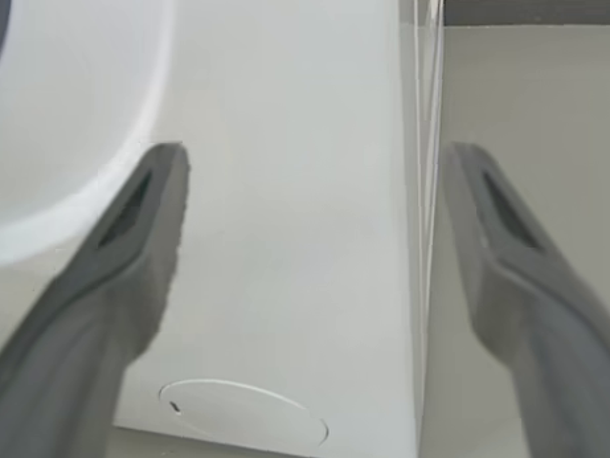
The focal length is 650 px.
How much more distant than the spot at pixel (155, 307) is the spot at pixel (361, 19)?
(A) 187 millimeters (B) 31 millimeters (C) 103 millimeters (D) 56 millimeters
(C) 103 millimeters
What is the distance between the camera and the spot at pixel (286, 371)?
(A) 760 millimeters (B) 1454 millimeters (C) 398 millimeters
(C) 398 millimeters
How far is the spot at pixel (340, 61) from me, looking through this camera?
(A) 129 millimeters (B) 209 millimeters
(B) 209 millimeters
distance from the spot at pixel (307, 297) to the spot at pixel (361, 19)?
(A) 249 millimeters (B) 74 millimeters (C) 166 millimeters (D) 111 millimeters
(C) 166 millimeters
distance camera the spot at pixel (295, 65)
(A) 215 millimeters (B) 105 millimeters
(A) 215 millimeters
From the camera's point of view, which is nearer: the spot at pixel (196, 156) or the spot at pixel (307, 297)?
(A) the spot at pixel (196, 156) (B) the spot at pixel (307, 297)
(A) the spot at pixel (196, 156)
